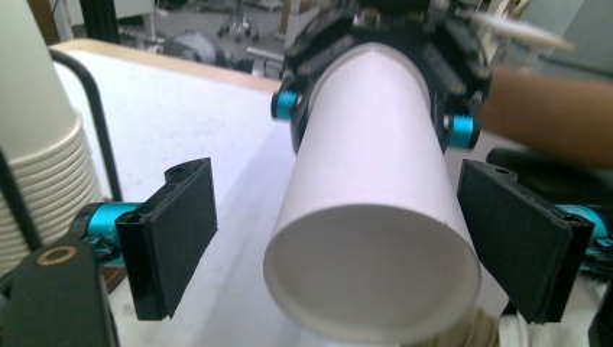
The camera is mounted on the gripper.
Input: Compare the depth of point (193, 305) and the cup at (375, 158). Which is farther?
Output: Point (193, 305)
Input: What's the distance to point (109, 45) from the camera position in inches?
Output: Around 23.6 inches
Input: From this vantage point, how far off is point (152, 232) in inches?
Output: Around 2.6 inches
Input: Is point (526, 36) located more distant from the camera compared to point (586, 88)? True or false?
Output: True
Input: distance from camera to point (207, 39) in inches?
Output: Around 77.3 inches
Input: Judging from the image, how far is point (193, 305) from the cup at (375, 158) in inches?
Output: Around 7.1 inches
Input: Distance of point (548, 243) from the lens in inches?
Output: Around 2.5 inches
